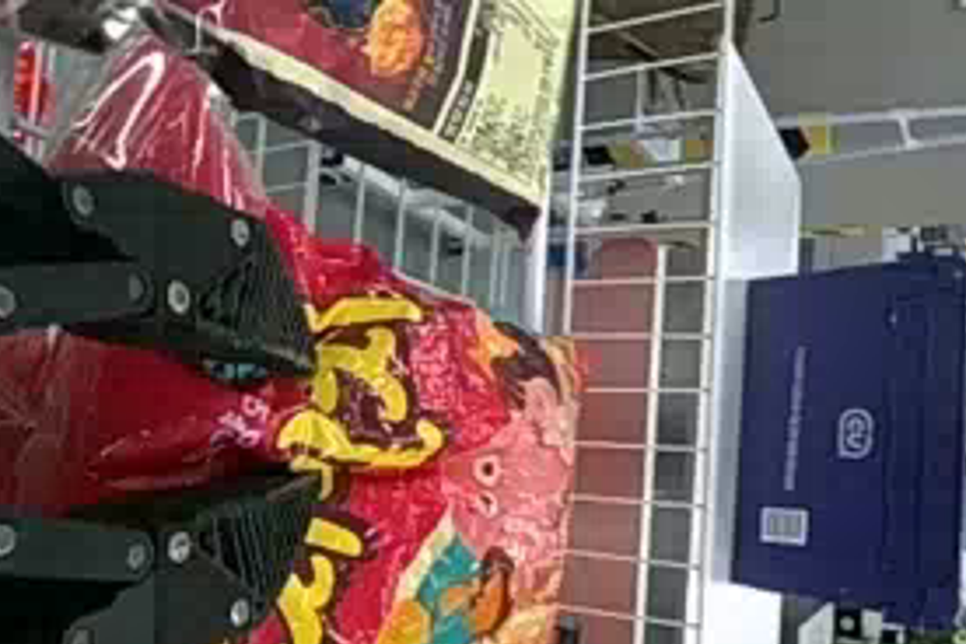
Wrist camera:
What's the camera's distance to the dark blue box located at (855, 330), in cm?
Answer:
Approx. 115 cm.
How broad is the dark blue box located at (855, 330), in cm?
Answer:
Approx. 32 cm.
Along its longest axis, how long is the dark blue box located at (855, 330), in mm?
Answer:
Approx. 496 mm.
